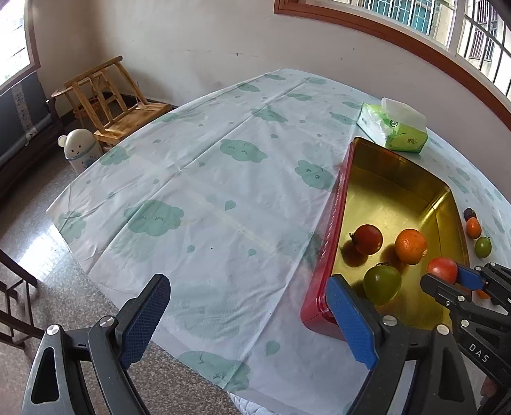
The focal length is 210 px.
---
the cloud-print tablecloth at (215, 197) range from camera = 0.231 m.
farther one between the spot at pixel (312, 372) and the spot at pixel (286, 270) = The spot at pixel (286, 270).
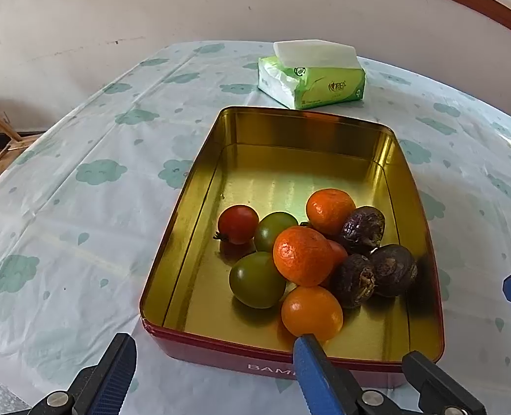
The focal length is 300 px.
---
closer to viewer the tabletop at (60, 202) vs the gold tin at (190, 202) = The gold tin.
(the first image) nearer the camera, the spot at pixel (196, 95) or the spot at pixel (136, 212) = The spot at pixel (136, 212).
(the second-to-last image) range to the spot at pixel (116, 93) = 0.900 m.
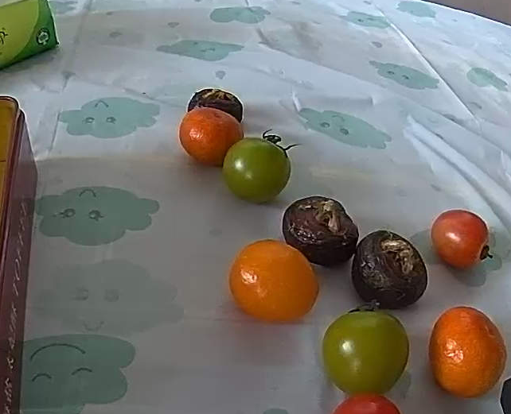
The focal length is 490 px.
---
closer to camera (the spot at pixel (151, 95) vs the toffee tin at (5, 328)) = The toffee tin at (5, 328).
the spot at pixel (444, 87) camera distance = 0.435 m.
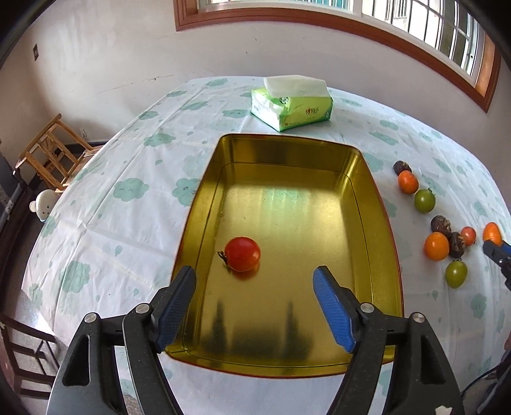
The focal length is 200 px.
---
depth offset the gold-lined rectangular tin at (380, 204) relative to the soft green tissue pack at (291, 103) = -0.118 m.
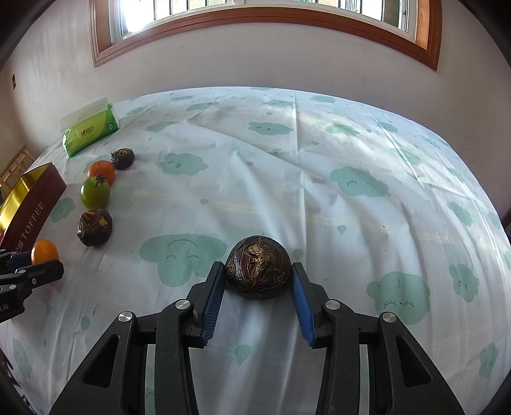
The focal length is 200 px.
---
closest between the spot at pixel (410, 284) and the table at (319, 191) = The spot at pixel (410, 284).
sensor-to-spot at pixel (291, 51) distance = 0.486 m.
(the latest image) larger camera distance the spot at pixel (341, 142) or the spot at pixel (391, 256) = The spot at pixel (341, 142).
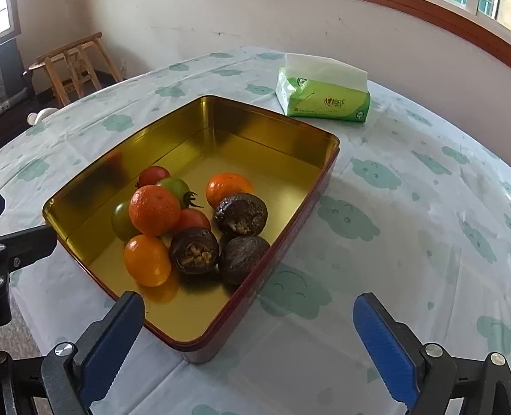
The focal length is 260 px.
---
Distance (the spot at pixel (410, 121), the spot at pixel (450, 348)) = 0.412 m.
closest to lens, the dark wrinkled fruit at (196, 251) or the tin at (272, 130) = The dark wrinkled fruit.
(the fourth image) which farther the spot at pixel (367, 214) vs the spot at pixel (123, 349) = The spot at pixel (367, 214).
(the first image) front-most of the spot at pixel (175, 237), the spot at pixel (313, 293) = The spot at pixel (313, 293).
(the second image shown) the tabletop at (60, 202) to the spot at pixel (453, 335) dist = 0.391 m.
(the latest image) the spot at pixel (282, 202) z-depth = 0.253 m.
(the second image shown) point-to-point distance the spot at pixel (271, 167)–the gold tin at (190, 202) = 0.110 m.
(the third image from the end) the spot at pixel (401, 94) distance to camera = 0.526 m.
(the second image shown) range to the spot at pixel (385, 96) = 0.455 m.
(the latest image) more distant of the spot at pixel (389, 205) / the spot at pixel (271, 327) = The spot at pixel (389, 205).
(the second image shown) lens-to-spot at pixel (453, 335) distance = 0.184 m.
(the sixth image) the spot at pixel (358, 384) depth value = 0.141 m.
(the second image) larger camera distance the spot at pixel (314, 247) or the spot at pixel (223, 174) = The spot at pixel (223, 174).
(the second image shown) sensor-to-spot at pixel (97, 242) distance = 0.239 m.
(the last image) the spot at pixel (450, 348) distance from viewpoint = 0.154 m.
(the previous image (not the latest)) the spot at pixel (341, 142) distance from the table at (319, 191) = 0.122 m.
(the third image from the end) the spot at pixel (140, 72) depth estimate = 0.730 m.
